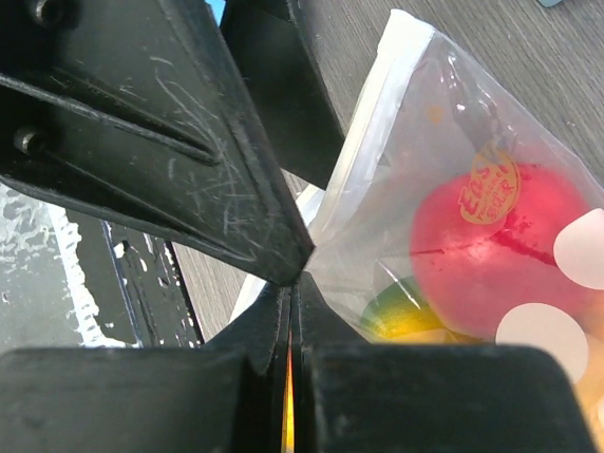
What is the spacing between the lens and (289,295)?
11.7cm

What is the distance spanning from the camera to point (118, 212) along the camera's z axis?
9.9cm

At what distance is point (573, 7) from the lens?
26.8 centimetres

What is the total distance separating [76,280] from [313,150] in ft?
1.123

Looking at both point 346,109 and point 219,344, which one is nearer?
point 219,344

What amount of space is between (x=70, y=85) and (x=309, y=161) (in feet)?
0.322

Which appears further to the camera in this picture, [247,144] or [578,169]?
[578,169]

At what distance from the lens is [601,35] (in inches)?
10.26

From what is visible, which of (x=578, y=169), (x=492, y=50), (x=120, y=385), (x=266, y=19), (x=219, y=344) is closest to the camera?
(x=120, y=385)

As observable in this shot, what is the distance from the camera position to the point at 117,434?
0.030 meters

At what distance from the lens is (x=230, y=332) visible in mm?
90

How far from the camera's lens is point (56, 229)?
1.401 ft

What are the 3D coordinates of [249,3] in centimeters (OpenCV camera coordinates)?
(-2.0, -8.6, 15.9)

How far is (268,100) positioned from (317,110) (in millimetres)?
21

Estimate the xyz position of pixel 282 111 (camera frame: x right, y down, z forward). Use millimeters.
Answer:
(-8, -47, 170)

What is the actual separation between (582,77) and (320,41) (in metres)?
0.186

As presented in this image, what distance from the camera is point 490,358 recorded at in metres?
0.034

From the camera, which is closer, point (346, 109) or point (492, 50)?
point (492, 50)

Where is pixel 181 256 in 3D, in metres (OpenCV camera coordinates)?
(-0.107, 0.026, 0.367)

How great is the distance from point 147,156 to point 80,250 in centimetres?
36.5

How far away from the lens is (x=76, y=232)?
416 mm

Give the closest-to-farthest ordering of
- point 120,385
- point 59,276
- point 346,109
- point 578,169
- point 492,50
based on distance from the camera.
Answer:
point 120,385 < point 578,169 < point 492,50 < point 346,109 < point 59,276

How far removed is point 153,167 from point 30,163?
3.1cm
